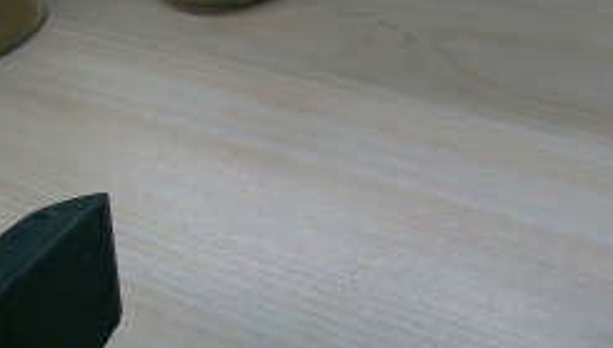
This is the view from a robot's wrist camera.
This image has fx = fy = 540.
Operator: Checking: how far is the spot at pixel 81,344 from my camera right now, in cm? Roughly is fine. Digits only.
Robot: 8
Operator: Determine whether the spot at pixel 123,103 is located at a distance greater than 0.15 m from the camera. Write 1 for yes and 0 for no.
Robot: 1
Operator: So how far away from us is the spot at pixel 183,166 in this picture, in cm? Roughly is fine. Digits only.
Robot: 23
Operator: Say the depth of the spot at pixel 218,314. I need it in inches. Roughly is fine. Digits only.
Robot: 7
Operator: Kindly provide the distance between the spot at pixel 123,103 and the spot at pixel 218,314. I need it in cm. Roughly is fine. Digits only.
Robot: 12
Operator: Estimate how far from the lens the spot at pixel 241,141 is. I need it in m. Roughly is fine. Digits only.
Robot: 0.23
